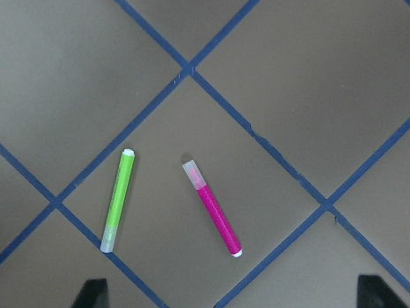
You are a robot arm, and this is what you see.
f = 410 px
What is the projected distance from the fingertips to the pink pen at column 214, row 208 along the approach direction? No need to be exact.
34 centimeters

